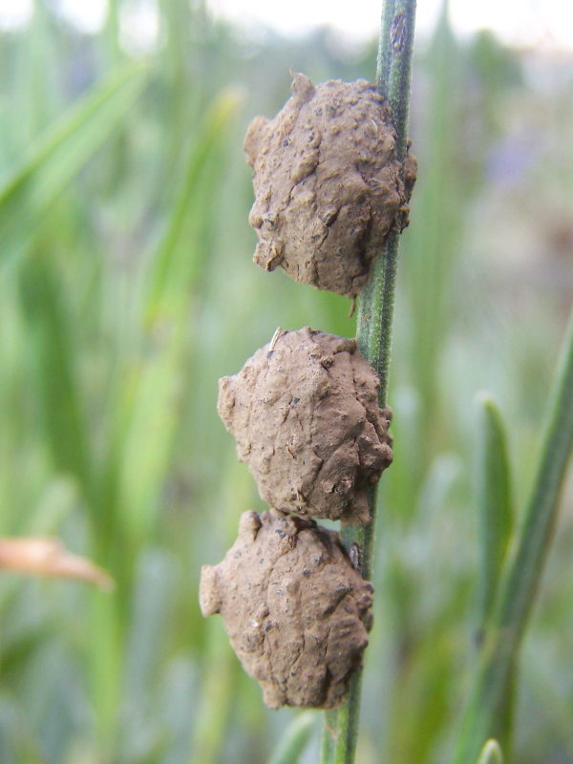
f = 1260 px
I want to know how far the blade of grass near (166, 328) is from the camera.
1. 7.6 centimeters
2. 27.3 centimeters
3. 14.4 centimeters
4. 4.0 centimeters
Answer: 3
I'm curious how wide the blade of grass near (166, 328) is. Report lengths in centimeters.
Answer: 0.5 centimeters
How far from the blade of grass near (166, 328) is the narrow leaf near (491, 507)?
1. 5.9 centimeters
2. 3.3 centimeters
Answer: 1
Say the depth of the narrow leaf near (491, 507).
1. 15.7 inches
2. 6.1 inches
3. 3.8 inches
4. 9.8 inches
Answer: 3
